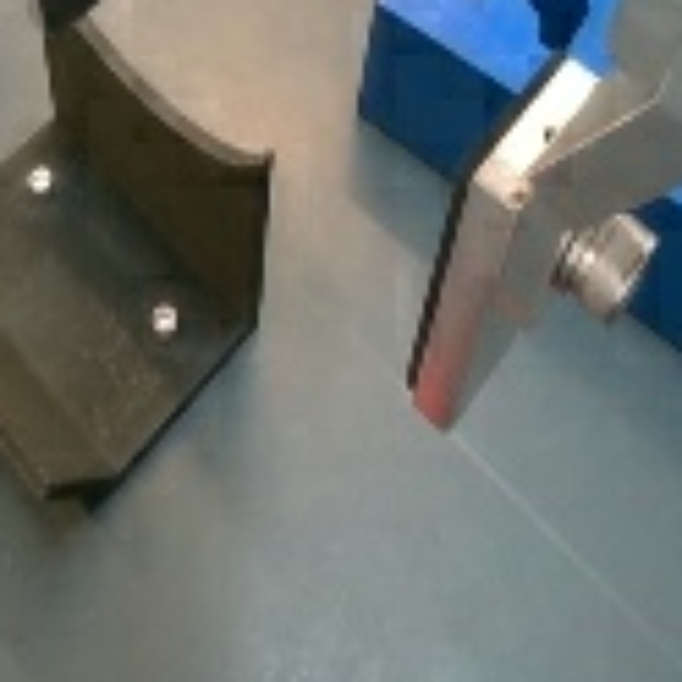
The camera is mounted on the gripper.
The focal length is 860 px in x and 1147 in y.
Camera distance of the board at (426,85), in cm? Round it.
37
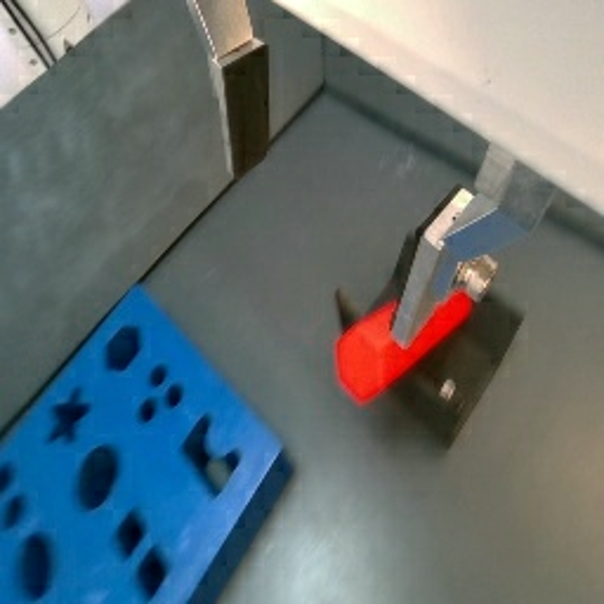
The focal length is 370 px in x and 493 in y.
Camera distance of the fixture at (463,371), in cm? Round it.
33
